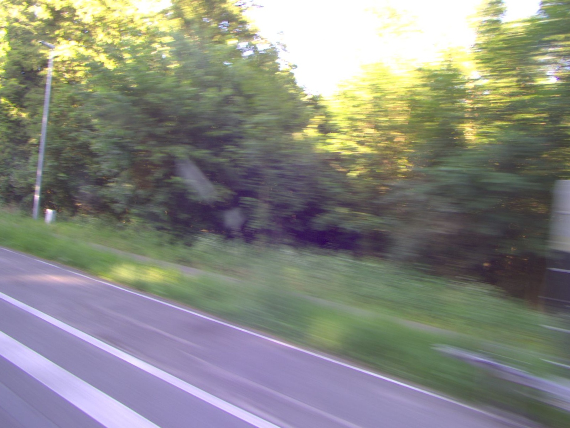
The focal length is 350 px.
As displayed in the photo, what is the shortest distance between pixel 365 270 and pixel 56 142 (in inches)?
668

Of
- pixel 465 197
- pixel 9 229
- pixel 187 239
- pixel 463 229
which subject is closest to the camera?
pixel 465 197

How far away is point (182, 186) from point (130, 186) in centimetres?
379

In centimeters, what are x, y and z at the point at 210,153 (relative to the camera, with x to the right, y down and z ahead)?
(-266, -203, 1241)

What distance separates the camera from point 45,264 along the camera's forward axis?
7.73m

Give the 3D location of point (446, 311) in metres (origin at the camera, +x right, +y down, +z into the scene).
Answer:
(3.43, 2.00, 7.54)

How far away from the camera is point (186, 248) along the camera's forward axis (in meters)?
13.9

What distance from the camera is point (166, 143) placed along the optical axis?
13.0m

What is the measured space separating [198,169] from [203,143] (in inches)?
66.6

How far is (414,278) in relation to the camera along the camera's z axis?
35.1 ft

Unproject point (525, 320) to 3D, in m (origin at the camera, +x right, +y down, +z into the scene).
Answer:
(4.99, 2.13, 7.40)

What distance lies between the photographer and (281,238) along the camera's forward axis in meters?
14.9

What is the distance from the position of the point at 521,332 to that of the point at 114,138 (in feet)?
46.9

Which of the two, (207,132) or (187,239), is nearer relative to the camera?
(207,132)

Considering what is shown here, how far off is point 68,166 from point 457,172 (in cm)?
1870

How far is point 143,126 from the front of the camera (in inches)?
476

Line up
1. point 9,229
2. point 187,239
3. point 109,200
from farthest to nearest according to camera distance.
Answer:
point 109,200 → point 187,239 → point 9,229

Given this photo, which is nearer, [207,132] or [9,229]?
[9,229]

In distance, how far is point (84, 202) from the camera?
18101mm

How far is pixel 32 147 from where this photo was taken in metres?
21.0

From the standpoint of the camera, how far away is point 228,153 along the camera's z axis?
12.6 meters

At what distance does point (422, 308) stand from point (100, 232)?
40.9 ft
